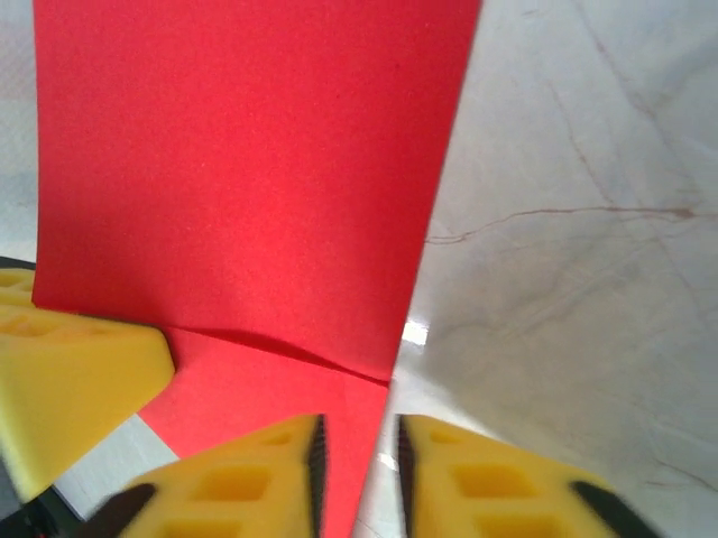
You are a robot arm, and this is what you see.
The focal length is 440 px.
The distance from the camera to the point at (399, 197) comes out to 0.094 m.
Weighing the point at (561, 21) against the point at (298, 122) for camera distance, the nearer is the point at (561, 21).
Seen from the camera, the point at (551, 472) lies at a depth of 0.064 m.
